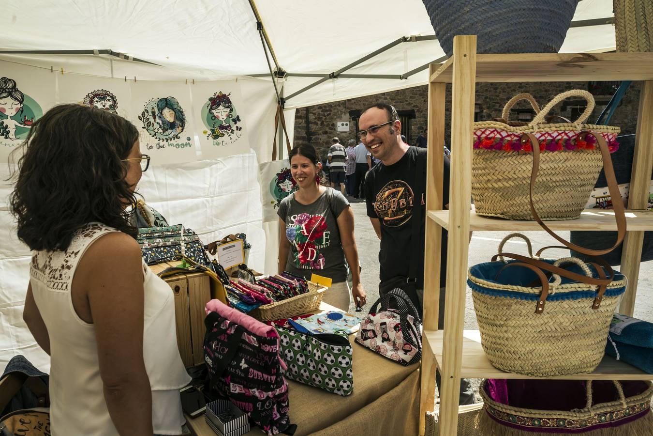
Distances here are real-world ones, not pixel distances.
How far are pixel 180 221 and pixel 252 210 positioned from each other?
0.70 meters

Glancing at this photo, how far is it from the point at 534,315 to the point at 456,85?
656 mm

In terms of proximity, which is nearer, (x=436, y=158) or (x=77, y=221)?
(x=77, y=221)

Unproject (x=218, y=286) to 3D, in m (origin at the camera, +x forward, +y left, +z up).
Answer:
(1.67, 0.43, -0.27)

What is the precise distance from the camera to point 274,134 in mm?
3973

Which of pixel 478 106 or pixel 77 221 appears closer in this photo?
pixel 77 221

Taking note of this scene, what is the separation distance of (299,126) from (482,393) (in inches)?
509

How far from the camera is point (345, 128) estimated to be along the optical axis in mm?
13977

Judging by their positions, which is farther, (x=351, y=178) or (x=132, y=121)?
(x=351, y=178)

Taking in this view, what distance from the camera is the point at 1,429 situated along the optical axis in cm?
116

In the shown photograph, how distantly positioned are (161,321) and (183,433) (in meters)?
0.39

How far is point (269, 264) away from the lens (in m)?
4.21

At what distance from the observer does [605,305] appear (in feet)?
3.97

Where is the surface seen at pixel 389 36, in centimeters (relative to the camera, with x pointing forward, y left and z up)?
(288, -42, 123)

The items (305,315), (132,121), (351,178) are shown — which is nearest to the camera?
(305,315)

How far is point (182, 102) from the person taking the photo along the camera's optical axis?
11.3 ft

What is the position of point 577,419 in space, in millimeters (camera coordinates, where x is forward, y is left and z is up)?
(1310, -771, -618)

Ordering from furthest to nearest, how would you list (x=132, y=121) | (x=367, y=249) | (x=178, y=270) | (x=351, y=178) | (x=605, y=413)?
1. (x=351, y=178)
2. (x=367, y=249)
3. (x=132, y=121)
4. (x=178, y=270)
5. (x=605, y=413)

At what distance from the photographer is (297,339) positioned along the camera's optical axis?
4.95ft

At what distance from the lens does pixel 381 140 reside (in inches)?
96.7

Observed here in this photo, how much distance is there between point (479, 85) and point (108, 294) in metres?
15.7

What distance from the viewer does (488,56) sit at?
112 centimetres

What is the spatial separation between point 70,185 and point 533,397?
1616 mm
